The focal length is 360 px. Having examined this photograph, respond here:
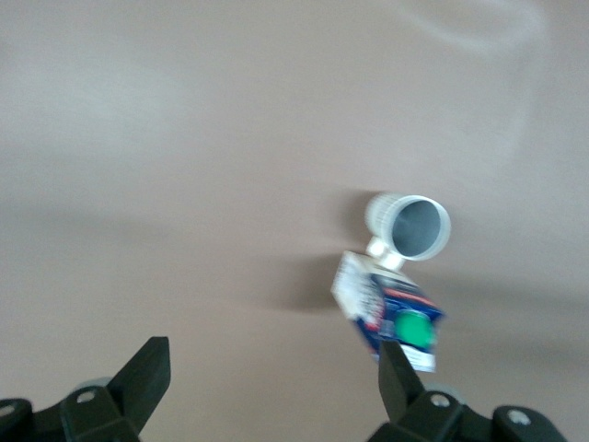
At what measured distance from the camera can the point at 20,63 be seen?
0.48m

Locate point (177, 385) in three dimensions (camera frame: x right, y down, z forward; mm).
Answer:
(-198, 264, 583)

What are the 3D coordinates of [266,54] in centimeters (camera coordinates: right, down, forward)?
(-4.3, -23.8, 49.7)

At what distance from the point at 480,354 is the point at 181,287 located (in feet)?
1.69

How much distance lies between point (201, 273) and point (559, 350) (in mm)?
627

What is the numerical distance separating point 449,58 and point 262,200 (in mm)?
342

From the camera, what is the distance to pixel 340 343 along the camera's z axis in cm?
58.8

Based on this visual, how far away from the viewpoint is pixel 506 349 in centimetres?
61.0

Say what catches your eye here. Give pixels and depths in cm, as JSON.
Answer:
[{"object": "milk", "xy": [391, 308], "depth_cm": 37.0}, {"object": "cup", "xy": [414, 226], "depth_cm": 51.7}]

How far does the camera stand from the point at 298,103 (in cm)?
51.3

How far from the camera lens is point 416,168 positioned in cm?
54.2

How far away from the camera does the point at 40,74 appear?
0.48 metres

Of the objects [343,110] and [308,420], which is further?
[308,420]

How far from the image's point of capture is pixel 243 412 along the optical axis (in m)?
0.60

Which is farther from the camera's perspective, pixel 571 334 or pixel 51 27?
pixel 571 334

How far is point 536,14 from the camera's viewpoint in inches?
20.11

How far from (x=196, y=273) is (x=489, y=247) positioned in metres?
0.47
